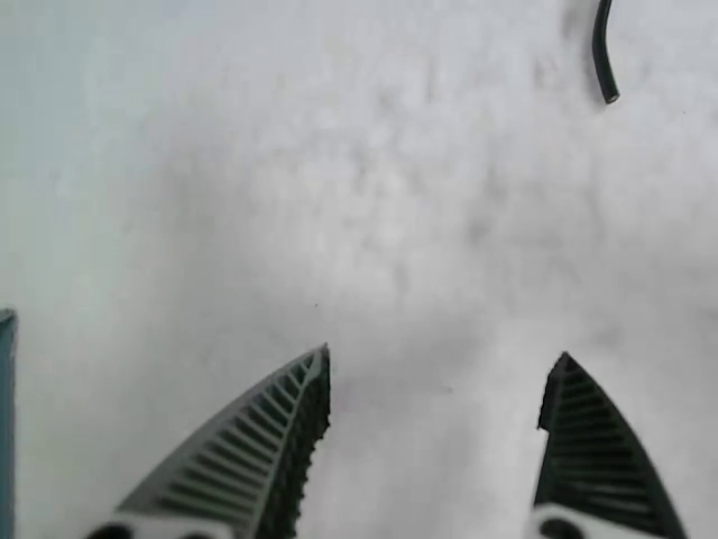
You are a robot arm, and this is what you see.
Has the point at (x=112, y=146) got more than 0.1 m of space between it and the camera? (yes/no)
Yes.
